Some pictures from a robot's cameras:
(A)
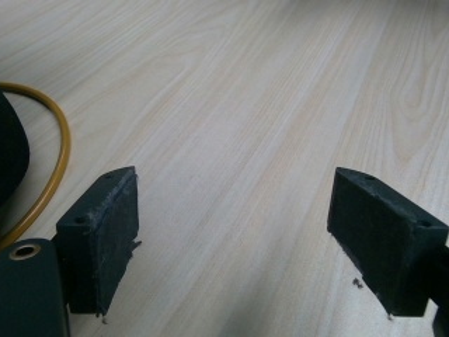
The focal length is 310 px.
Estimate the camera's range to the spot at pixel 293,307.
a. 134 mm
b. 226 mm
a
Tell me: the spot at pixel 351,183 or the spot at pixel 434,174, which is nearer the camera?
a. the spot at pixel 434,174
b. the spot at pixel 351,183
b
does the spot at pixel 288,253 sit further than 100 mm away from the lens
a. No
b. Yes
b
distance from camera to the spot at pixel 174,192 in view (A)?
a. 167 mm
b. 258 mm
a
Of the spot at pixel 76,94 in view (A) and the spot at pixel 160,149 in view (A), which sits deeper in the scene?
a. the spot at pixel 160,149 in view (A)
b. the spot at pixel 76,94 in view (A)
b
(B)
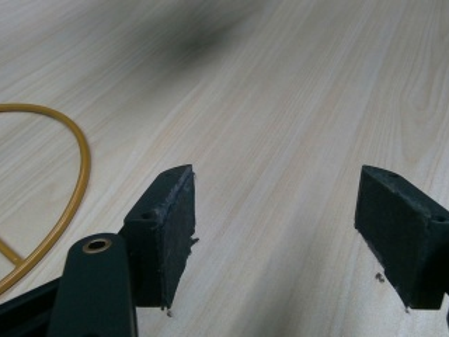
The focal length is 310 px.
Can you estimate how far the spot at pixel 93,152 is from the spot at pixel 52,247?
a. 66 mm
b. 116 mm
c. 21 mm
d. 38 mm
a
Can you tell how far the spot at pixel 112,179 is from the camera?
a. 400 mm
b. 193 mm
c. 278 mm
b
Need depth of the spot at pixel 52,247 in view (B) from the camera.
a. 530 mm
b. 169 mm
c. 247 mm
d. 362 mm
b
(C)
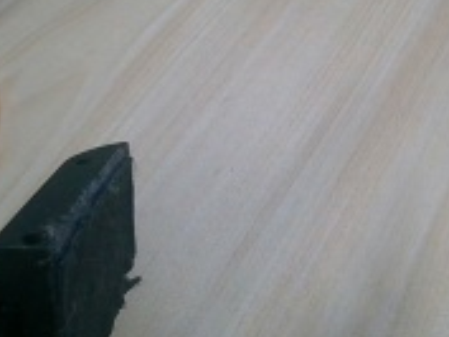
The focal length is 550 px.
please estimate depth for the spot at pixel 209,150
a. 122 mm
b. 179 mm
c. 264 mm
b
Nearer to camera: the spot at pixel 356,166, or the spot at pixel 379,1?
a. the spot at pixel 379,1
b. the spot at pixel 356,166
b
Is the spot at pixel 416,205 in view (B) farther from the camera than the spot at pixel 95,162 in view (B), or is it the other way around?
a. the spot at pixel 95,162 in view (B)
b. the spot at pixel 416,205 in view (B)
a
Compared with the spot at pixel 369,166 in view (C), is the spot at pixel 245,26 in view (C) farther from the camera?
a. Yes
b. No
a
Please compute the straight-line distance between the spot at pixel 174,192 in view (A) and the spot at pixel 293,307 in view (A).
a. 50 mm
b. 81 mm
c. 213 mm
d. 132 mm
b
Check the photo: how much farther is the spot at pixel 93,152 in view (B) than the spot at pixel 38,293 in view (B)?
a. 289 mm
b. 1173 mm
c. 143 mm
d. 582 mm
c
